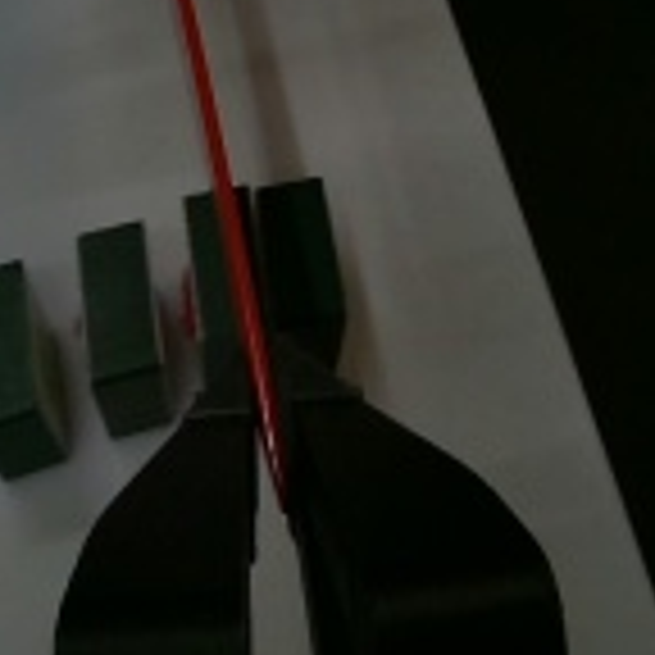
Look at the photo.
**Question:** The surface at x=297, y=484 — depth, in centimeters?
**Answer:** The distance from the camera to the surface at x=297, y=484 is 11.7 centimeters.

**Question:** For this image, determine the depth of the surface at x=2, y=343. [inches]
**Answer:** Looking through the camera, the surface at x=2, y=343 is about 6.8 inches away.

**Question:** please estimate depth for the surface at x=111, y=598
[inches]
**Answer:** The camera is separated from the surface at x=111, y=598 by 2.8 inches.

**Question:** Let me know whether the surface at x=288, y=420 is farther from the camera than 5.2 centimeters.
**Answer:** yes

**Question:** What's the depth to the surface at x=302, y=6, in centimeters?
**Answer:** From the viewpoint of this photo, the surface at x=302, y=6 is 25.7 centimeters away.

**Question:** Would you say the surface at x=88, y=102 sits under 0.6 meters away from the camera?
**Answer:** yes

